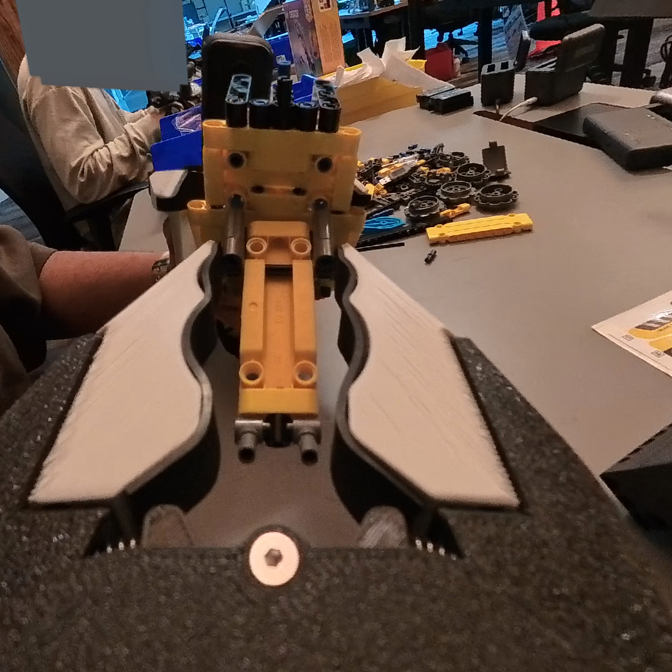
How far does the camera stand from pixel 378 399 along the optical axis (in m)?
0.082

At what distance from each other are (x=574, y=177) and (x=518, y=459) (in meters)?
0.474

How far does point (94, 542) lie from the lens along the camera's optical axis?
5.7cm

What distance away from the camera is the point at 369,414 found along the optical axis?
0.259ft

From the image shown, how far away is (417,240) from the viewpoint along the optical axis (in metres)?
0.422

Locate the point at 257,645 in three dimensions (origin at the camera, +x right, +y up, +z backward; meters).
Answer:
(-0.009, -0.032, -0.048)

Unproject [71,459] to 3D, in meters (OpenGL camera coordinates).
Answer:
(-0.042, -0.019, -0.065)

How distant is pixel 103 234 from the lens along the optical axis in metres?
0.907

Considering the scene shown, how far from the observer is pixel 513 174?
19.23 inches

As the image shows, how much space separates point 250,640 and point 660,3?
0.470m

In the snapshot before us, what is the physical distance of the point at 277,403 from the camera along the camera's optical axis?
4.57 inches

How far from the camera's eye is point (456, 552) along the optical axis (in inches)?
2.57

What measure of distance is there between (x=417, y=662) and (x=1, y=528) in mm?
55

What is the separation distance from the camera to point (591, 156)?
486 millimetres

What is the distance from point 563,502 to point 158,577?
57 mm

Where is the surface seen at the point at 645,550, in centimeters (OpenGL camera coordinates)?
(12.4, -8.5, -20.5)

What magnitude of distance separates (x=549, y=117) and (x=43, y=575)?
0.726 metres
